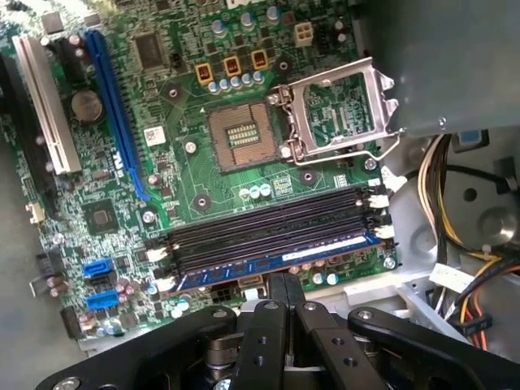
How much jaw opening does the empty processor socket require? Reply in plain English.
Edge to edge, the empty processor socket spans 4.0 cm.
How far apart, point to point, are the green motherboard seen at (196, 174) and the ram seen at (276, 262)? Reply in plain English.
The segment joining the green motherboard and the ram has a length of 8.0 cm.
